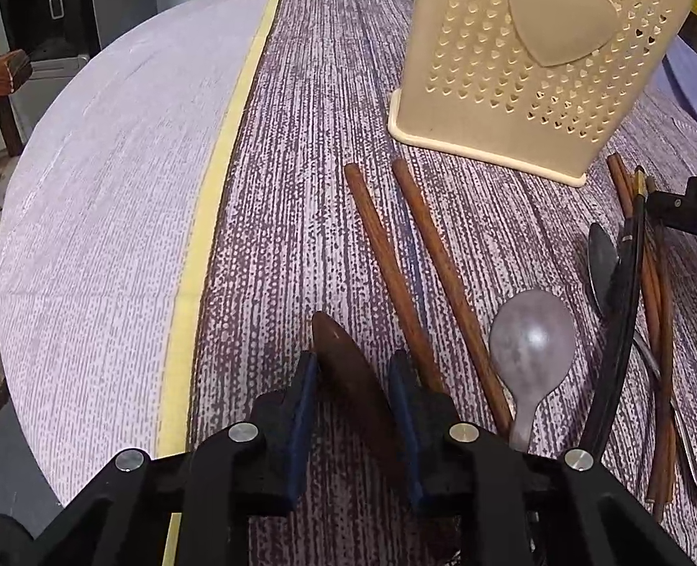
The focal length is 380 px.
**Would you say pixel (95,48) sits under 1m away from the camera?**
yes

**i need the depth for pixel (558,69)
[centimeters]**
around 14.7cm

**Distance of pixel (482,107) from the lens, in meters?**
around 0.177m

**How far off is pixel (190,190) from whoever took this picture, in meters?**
around 0.169m

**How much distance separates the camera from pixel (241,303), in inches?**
around 5.6in

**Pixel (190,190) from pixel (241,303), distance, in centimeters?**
around 6.8cm

